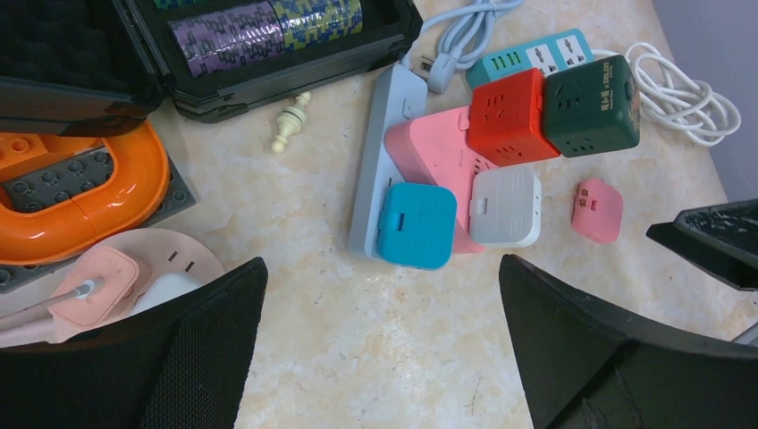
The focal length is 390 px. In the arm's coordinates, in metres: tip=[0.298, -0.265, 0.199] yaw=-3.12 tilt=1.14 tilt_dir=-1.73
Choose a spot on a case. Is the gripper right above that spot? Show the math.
Case: pixel (62, 103)
Where the gripper would land: (305, 287)
Error right in the image ≈ -0.143 m
Error up in the image ≈ 0.082 m
Image right, in the arm's axes = (cos(yaw), sin(yaw)) = (cos(-3.12), sin(-3.12)) = (-1.000, -0.022)
Image up, in the arm's axes = (-sin(yaw), cos(yaw)) = (0.022, -1.000)
Move = error right · image right + error up · image up = -0.143 · (-1.000, -0.022) + 0.082 · (0.022, -1.000) = (0.145, -0.079) m
Goal = tip + move = (0.298, -0.265) + (0.145, -0.079) = (0.443, -0.344) m
Distance to move = √(0.145² + (-0.079)²) = 0.165 m
Lined up (within 0.02 m)? 0.165 ≥ 0.02, so no
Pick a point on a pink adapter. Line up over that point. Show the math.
Pink adapter: pixel (435, 158)
Where the gripper would land: (305, 287)
Error right in the image ≈ 0.090 m
Error up in the image ≈ 0.101 m
Image right, in the arm's axes = (cos(yaw), sin(yaw)) = (cos(-3.12), sin(-3.12)) = (-1.000, -0.022)
Image up, in the arm's axes = (-sin(yaw), cos(yaw)) = (0.022, -1.000)
Move = error right · image right + error up · image up = 0.090 · (-1.000, -0.022) + 0.101 · (0.022, -1.000) = (-0.088, -0.103) m
Goal = tip + move = (0.298, -0.265) + (-0.088, -0.103) = (0.210, -0.368) m
Distance to move = √((-0.088)² + (-0.103)²) = 0.135 m
Lined up before the move (within 0.02 m)? 0.135 ≥ 0.02, so no
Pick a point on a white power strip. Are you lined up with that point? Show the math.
White power strip: pixel (399, 105)
Where the gripper would land: (305, 287)
Error right in the image ≈ 0.066 m
Error up in the image ≈ 0.156 m
Image right, in the arm's axes = (cos(yaw), sin(yaw)) = (cos(-3.12), sin(-3.12)) = (-1.000, -0.022)
Image up, in the arm's axes = (-sin(yaw), cos(yaw)) = (0.022, -1.000)
Move = error right · image right + error up · image up = 0.066 · (-1.000, -0.022) + 0.156 · (0.022, -1.000) = (-0.063, -0.157) m
Goal = tip + move = (0.298, -0.265) + (-0.063, -0.157) = (0.235, -0.422) m
Distance to move = √((-0.063)² + (-0.157)²) = 0.169 m
Lined up (within 0.02 m)? 0.169 ≥ 0.02, so no
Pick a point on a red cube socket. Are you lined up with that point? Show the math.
Red cube socket: pixel (506, 138)
Where the gripper would land: (305, 287)
Error right in the image ≈ 0.145 m
Error up in the image ≈ 0.119 m
Image right, in the arm's axes = (cos(yaw), sin(yaw)) = (cos(-3.12), sin(-3.12)) = (-1.000, -0.022)
Image up, in the arm's axes = (-sin(yaw), cos(yaw)) = (0.022, -1.000)
Move = error right · image right + error up · image up = 0.145 · (-1.000, -0.022) + 0.119 · (0.022, -1.000) = (-0.142, -0.122) m
Goal = tip + move = (0.298, -0.265) + (-0.142, -0.122) = (0.156, -0.387) m
Distance to move = √((-0.142)² + (-0.122)²) = 0.187 m
Lined up (within 0.02 m)? 0.187 ≥ 0.02, so no
